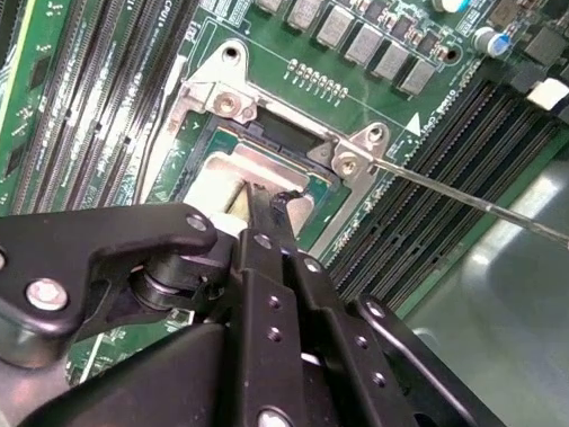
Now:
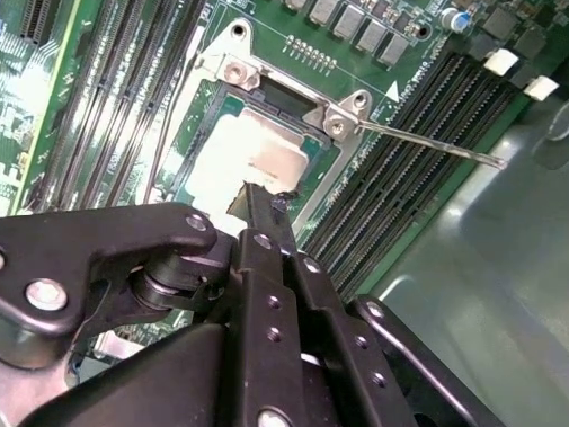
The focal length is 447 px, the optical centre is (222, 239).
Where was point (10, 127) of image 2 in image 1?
out of view
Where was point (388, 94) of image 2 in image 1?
[408, 127]
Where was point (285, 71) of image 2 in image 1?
[287, 101]
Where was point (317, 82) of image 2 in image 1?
[324, 114]
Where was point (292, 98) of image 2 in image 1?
[295, 133]
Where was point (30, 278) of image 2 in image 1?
on the gripper
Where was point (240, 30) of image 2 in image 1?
[233, 54]
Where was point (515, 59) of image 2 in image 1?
[567, 91]
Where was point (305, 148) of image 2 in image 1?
[311, 189]
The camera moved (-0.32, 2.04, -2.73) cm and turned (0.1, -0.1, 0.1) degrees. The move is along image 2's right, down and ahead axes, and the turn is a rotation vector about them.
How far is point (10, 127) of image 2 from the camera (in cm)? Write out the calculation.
Match in image 1: out of view, so can't triangulate
Depth ≈ 18.5 cm
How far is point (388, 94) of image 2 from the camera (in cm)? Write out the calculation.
Match in image 1: (408, 127)
Lens distortion: small
Corrected for the turn = (408, 127) rotated by (-0.1, 0.1, -0.1) degrees = (409, 127)
Parallax in y = 127 − 94 = 33 px
Pixels from centre = 127 − 239 = -112 px
Depth = (focal length × move down − pixels from centre × move ahead) ÷ parallax = (447 × 2.04 − (-112) × (-2.73)) ÷ 33 = (911.88 − 305.76) ÷ 33 = 606.12 ÷ 33 = 18.4 cm
